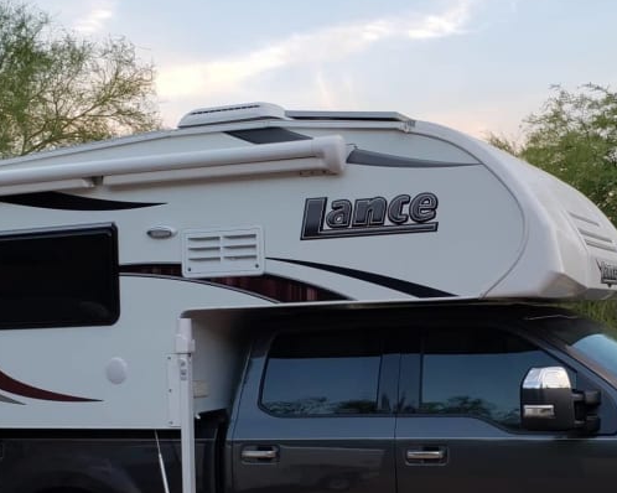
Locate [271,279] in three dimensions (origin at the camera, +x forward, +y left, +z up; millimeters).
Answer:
(6033, 197, -182)

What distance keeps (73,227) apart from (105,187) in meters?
0.32

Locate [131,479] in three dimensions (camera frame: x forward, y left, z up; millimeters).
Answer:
(6321, 1011, -1345)

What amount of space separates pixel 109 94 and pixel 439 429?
10213mm

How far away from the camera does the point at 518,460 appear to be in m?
5.34

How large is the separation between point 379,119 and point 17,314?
8.37 feet

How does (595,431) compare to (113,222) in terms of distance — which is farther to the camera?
(113,222)

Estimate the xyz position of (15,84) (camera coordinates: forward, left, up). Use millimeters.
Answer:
(13762, 3509, 1936)

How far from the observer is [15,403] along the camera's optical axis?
669cm

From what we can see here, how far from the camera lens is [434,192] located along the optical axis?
566cm

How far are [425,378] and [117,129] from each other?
981 cm

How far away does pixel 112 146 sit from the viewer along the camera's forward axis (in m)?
6.73

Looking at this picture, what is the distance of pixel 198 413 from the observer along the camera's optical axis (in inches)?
245

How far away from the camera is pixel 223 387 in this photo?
6.42 meters

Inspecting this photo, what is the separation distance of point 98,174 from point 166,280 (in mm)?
762

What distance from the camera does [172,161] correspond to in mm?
6272

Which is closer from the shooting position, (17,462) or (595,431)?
(595,431)

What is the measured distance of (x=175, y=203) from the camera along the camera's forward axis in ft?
20.9

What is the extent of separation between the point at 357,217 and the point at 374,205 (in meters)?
0.12

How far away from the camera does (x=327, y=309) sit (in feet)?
20.4

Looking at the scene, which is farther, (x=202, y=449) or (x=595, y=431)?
(x=202, y=449)
